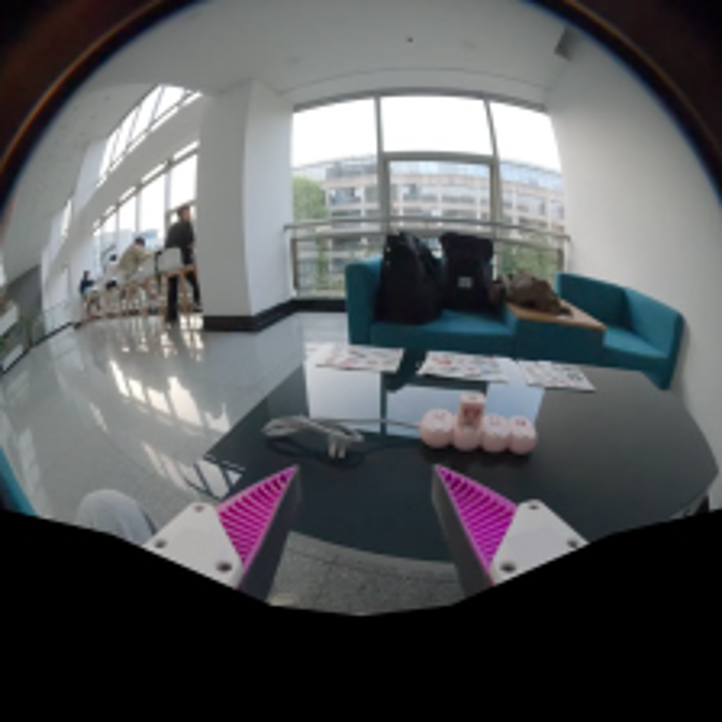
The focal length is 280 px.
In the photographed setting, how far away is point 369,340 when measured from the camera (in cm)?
119.2

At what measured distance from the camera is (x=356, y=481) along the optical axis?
368mm

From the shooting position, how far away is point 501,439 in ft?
1.280

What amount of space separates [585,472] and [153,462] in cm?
156.3

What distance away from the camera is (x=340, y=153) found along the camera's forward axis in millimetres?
2762

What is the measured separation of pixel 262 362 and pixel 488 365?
170.4 cm

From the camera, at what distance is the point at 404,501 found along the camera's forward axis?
1.091 feet

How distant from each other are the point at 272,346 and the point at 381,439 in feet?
6.732

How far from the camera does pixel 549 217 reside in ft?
7.598

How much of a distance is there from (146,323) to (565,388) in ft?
16.862

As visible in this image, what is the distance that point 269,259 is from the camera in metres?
2.876

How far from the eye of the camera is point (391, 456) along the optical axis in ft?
1.363

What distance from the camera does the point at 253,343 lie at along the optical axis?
7.962ft

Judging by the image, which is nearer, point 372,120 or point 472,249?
point 472,249

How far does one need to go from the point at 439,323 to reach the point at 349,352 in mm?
536

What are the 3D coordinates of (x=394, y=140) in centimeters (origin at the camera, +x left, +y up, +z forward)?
(-39.0, 259.0, 254.2)

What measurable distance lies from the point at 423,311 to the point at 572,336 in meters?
0.659

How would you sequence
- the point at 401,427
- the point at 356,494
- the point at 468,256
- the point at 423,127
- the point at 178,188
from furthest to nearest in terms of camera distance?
the point at 178,188
the point at 423,127
the point at 468,256
the point at 401,427
the point at 356,494

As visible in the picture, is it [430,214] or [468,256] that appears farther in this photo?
[430,214]

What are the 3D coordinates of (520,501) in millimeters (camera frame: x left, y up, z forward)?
(-216, -192, 302)

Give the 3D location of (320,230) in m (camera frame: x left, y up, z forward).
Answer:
(0.497, 1.570, 3.143)

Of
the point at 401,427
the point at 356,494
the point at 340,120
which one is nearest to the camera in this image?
the point at 356,494

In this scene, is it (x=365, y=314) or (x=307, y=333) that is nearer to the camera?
(x=365, y=314)
